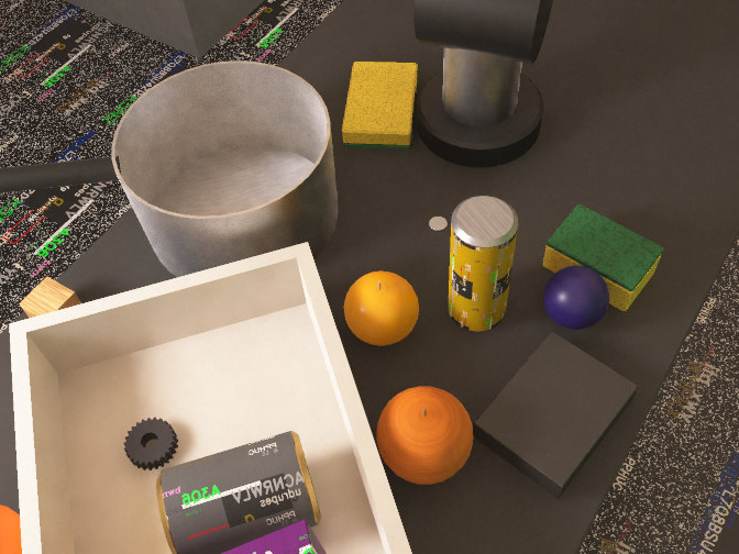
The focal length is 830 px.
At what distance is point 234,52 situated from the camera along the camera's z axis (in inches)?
84.32

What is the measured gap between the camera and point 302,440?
0.695 meters

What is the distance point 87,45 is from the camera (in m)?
2.191

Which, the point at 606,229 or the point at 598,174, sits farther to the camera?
the point at 598,174

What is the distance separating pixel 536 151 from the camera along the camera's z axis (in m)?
0.874

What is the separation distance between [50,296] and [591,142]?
56.5 cm

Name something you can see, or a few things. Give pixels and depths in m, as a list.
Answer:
- sponge (381, 106): 0.890 m
- pot (202, 166): 0.883 m
- box (554, 413): 0.670 m

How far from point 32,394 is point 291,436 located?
0.703 feet

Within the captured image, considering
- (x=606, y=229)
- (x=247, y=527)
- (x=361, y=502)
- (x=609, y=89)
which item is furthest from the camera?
(x=609, y=89)

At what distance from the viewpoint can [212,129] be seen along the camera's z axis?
869mm

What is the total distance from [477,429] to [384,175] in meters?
0.310

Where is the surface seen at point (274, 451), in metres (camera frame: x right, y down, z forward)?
(-0.071, 0.129, 0.613)

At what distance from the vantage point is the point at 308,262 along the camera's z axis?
2.338 ft

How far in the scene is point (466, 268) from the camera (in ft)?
2.207

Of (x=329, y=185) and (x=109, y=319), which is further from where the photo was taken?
(x=329, y=185)

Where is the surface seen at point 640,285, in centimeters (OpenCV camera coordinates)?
(24.4, 0.7, 74.2)

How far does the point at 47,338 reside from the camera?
2.301ft

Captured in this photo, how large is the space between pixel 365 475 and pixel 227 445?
0.481 ft
